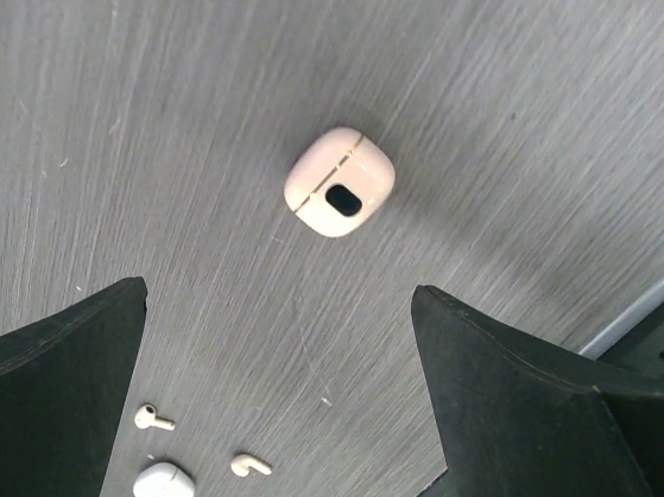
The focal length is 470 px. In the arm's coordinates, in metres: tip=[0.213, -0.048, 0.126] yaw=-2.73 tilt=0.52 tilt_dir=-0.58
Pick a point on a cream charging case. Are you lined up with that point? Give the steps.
Cream charging case: pixel (340, 180)
Going straight down, the gripper lands at: (333, 202)
Offset right in the picture ≈ 0.002 m
Offset up in the picture ≈ 0.011 m
Picture right, in the arm's axes = (cos(yaw), sin(yaw)) = (cos(-2.73), sin(-2.73)) = (-0.916, -0.400)
Picture up, in the arm's axes = (-sin(yaw), cos(yaw)) = (0.400, -0.916)
Move = offset right * picture right + offset up * picture up = 0.002 * (-0.916, -0.400) + 0.011 * (0.400, -0.916) = (0.003, -0.011) m
Goal = tip + move = (0.213, -0.048) + (0.003, -0.011) = (0.216, -0.059) m
Distance to move = sqrt(0.003^2 + (-0.011)^2) = 0.011 m
Lined up (within 0.02 m)? 0.011 < 0.02, so yes
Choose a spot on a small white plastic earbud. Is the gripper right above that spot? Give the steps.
Small white plastic earbud: pixel (242, 463)
Going straight down, the gripper lands at: (333, 202)
Offset right in the picture ≈ -0.062 m
Offset up in the picture ≈ -0.230 m
Picture right, in the arm's axes = (cos(yaw), sin(yaw)) = (cos(-2.73), sin(-2.73)) = (-0.916, -0.400)
Picture up, in the arm's axes = (-sin(yaw), cos(yaw)) = (0.400, -0.916)
Move = offset right * picture right + offset up * picture up = -0.062 * (-0.916, -0.400) + (-0.230) * (0.400, -0.916) = (-0.035, 0.235) m
Goal = tip + move = (0.213, -0.048) + (-0.035, 0.235) = (0.178, 0.187) m
Distance to move = sqrt((-0.035)^2 + 0.235^2) = 0.238 m
Lined up (within 0.02 m)? 0.238 >= 0.02, so no
